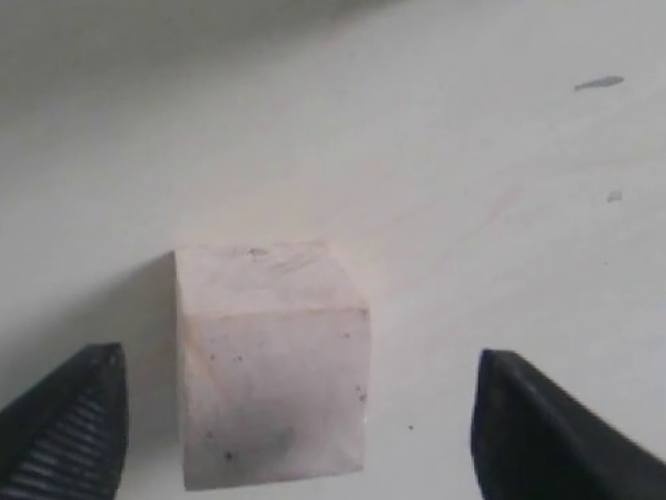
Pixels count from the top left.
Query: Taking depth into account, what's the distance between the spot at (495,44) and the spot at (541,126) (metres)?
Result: 0.026 m
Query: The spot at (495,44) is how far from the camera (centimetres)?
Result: 16.5 cm
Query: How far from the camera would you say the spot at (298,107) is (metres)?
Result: 0.158 m
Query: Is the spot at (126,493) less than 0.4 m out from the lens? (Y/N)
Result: Y
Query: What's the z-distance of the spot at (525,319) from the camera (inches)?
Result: 7.7 in
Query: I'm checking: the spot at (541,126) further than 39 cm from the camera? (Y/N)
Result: N
